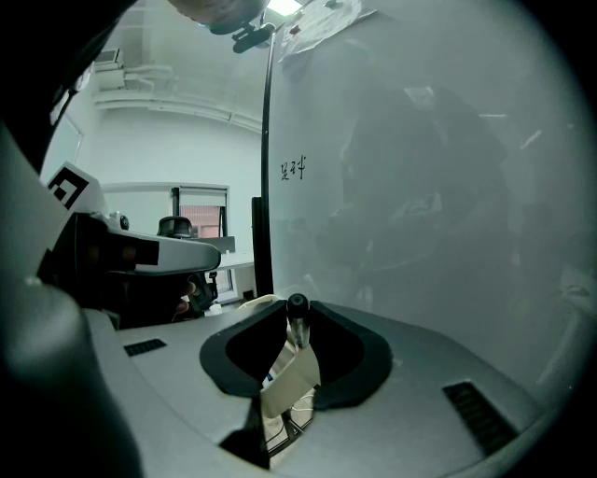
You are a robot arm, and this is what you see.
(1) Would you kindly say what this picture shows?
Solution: It shows a wide-angle view over a gripper with black fingers, facing a large whiteboard with a room visible to the left.
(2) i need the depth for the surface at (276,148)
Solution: 19.3cm or so.
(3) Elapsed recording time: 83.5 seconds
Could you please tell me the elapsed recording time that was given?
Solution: 83.5 seconds
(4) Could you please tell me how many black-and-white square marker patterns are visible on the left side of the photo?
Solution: One
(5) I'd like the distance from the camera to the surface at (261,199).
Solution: Somewhere near 22.9cm.
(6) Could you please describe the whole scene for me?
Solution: The view is through a round, wide-angle lens in an indoor room, with a grey gripper and its black fingers in the foreground. A large, glossy whiteboard with a little dark handwriting fills the right side. To the left there are white walls, a window, pipes near the ceiling and some dark equipment.
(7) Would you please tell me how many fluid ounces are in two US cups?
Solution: Two US cups are equal to 16 US fluid ounces.
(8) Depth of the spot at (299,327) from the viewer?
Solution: The depth is 9.7cm.
